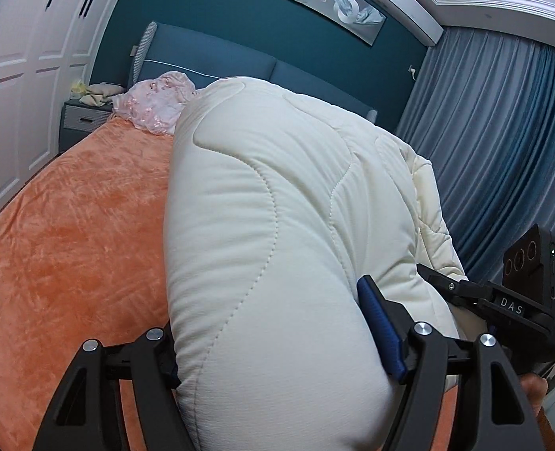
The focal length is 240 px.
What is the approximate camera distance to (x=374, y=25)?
141.4 cm

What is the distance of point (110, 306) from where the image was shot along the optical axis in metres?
0.297

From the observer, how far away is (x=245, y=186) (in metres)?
0.098

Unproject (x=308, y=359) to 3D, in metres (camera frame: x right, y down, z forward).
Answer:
(0.009, 0.042, 0.067)

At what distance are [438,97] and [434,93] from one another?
2.93 inches

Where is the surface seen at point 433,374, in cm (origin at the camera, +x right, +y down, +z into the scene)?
(4.6, 4.5, 5.1)

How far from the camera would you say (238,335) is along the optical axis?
0.227 ft

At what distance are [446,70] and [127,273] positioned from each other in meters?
2.509

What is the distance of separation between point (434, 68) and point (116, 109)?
2.549m

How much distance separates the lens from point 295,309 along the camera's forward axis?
0.077m

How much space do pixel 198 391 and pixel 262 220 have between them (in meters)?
0.067

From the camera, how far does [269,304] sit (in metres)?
0.076

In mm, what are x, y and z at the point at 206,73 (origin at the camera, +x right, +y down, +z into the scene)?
(-461, -957, 1275)

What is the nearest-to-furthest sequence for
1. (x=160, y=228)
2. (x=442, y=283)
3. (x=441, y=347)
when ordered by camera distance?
(x=441, y=347)
(x=442, y=283)
(x=160, y=228)

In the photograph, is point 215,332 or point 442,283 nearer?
point 215,332

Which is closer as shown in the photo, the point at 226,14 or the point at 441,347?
the point at 441,347

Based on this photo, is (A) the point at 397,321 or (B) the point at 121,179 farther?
(B) the point at 121,179

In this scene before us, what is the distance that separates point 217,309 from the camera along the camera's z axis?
0.241 feet

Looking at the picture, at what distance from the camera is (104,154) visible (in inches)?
25.20

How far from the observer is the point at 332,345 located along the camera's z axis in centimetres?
7.0

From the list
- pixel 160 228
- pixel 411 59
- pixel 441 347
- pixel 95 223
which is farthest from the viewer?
pixel 411 59

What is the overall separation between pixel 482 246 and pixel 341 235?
5.486 feet

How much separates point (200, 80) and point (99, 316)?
57.06 inches
